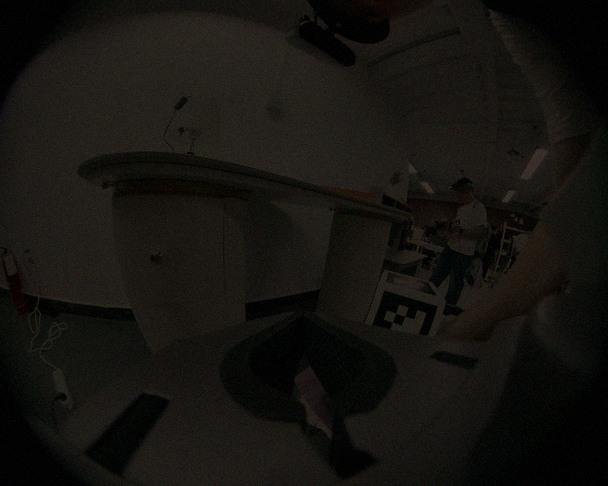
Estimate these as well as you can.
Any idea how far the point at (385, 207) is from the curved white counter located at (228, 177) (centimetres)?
49.2 centimeters.

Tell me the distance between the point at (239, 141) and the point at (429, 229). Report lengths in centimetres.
538.3 centimeters.

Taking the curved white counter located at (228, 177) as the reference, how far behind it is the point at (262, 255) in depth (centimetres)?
63.5 centimeters.

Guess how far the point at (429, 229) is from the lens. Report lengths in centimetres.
366.1 centimeters.

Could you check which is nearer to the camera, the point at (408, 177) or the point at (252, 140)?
The point at (252, 140).

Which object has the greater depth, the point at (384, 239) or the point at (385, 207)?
The point at (384, 239).

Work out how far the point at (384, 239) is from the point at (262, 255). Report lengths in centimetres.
66.2 centimeters.

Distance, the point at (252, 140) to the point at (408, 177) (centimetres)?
202.1 centimeters.

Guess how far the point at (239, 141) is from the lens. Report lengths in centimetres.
63.3 centimeters.

